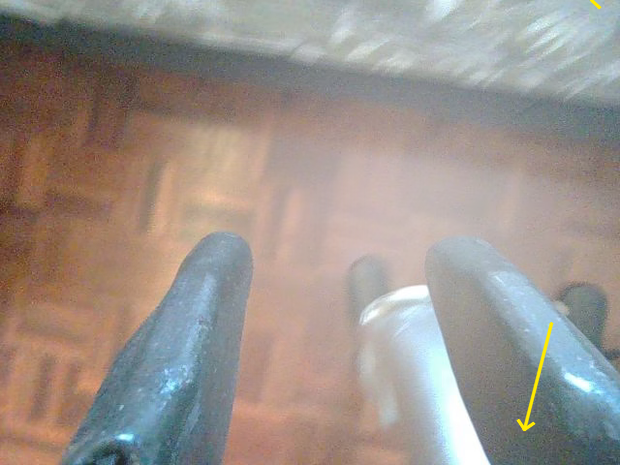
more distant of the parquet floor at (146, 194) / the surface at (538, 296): the parquet floor at (146, 194)
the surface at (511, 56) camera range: 39 cm
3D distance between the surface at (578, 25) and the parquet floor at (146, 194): 65 cm
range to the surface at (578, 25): 34 cm
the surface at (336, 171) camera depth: 68 cm
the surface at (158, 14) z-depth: 42 cm
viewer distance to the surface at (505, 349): 7 cm
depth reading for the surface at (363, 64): 46 cm
